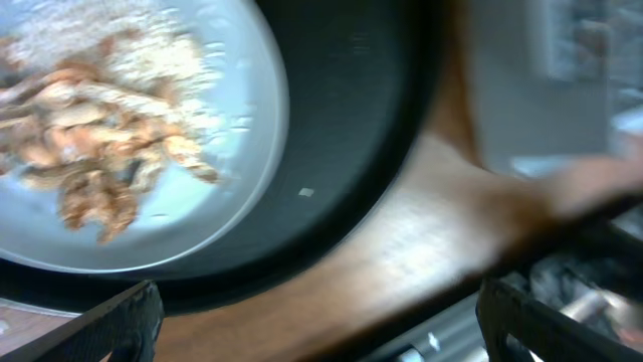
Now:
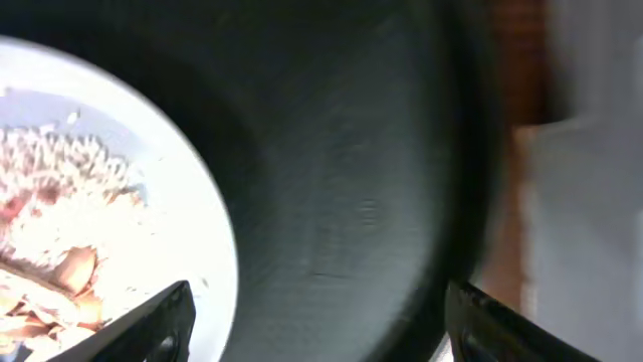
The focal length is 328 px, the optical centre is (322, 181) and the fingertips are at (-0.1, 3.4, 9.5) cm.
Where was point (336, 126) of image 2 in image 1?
out of view
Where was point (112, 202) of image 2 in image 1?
[174, 41]
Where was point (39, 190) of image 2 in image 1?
[118, 32]
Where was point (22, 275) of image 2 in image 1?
[129, 92]
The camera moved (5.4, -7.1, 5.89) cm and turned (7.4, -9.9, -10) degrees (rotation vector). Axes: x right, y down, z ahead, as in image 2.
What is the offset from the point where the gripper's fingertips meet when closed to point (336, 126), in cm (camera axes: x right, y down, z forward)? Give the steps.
In image 1: out of view, so can't triangulate
Depth by eye ~ 16.3 cm
Right of the camera = (x - centre x) * depth / focal length = (336 - 322) * 16.3 / 328 = 0.7 cm
Down from the camera = (y - centre y) * depth / focal length = (126 - 181) * 16.3 / 328 = -2.7 cm
Offset = (right, down, depth) - fingertips = (0.7, -2.7, 16.3) - (-0.1, 3.4, 9.5) = (0.8, -6.1, 6.8) cm
Between the fingers? no
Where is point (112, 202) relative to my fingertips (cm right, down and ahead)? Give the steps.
In image 1: (174, 41)
Lens distortion: small
With the camera's turn undone = (174, 41) rotated by (-7.4, 9.9, 10) degrees = (263, 78)
Shift in x = 263 - 112 = 151 px
Pixels from centre = 263 - 322 = -59 px
Depth = (focal length * move right - pixels from centre * move ahead) / shift = (328 * 5.4 - (-59) * 5.89) / 151 = (1771.2 - (-347.51)) / 151 = 2118.71 / 151 = 14.0 cm
Right of the camera = (x - centre x) * depth / focal length = (112 - 322) * 14.0 / 328 = -9.0 cm
Down from the camera = (y - centre y) * depth / focal length = (202 - 181) * 14.0 / 328 = 0.9 cm
Offset = (right, down, depth) - fingertips = (-9.0, 0.9, 14.0) - (-0.1, 3.4, 9.5) = (-8.9, -2.5, 4.5) cm
Between the fingers? no
